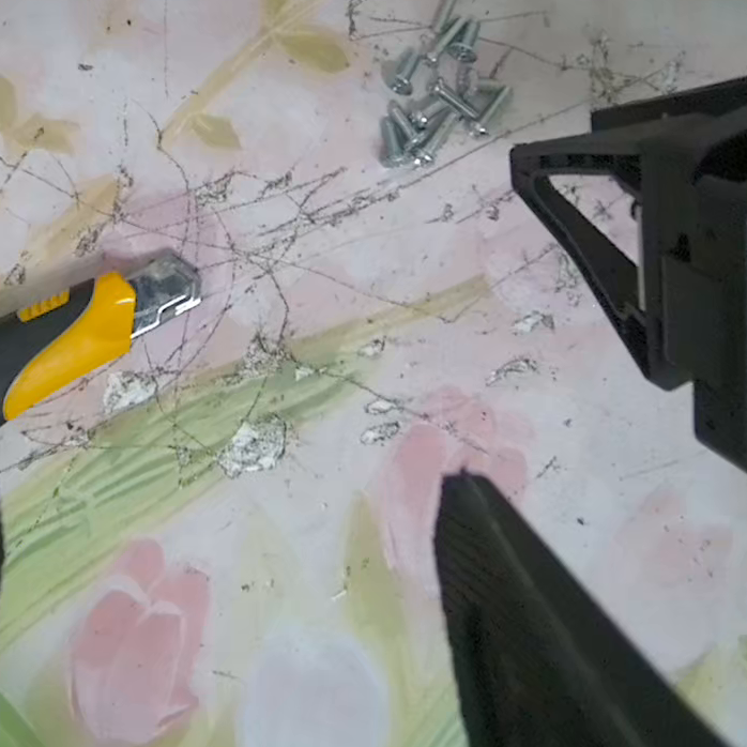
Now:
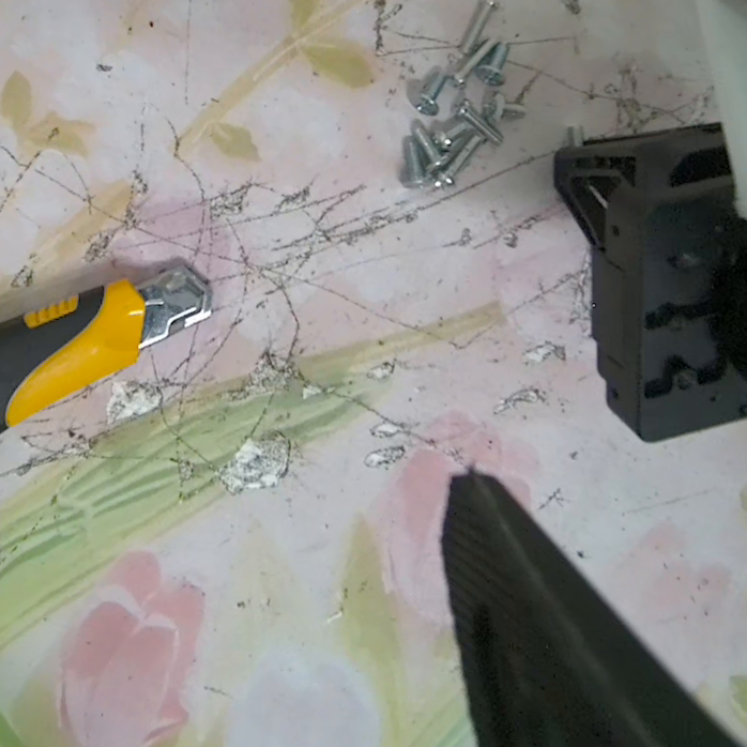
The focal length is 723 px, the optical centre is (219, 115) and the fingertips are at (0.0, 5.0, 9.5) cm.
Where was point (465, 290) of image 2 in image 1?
[450, 265]
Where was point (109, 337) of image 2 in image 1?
[101, 328]
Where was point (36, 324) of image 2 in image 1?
[29, 319]
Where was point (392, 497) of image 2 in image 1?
[389, 473]
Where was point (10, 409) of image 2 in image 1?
[7, 403]
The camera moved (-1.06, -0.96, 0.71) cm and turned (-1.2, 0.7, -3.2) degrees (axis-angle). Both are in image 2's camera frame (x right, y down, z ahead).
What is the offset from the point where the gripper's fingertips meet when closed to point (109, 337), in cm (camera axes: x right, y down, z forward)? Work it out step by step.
Same point in image 1: (101, 328)
Lens distortion: small
With the camera's turn undone = (101, 328) rotated by (1.2, -0.7, 3.2) degrees = (81, 305)
Parallax in y = 305 - 337 = -32 px
Pixels from centre = 305 - 115 = 190 px
Depth = (focal length · move down - pixels from centre · move ahead) / parallax = (723 · (-0.96) - 190 · 0.71) / (-32) = (-694.08 - 134.9) / (-32) = -828.98 / (-32) = 25.9 cm
Right of the camera ≈ -3.9 cm
Down from the camera ≈ 7.4 cm
Offset = (right, down, depth) - fingertips = (-3.9, 7.4, 25.9) - (0.0, 5.0, 9.5) = (-3.9, 2.4, 16.4) cm
Between the fingers? no
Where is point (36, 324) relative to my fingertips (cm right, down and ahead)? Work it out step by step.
Same point in image 1: (29, 319)
Lens distortion: small
With the camera's turn undone = (29, 319) rotated by (1.2, -0.7, 3.2) degrees = (10, 292)
Parallax in y = 292 - 324 = -32 px
Pixels from centre = 292 - 115 = 177 px
Depth = (focal length · move down - pixels from centre · move ahead) / parallax = (723 · (-0.96) - 177 · 0.71) / (-32) = (-694.08 - 125.67) / (-32) = -819.75 / (-32) = 25.6 cm
Right of the camera ≈ -6.5 cm
Down from the camera ≈ 6.9 cm
Offset = (right, down, depth) - fingertips = (-6.5, 6.9, 25.6) - (0.0, 5.0, 9.5) = (-6.5, 1.9, 16.1) cm
Between the fingers? no
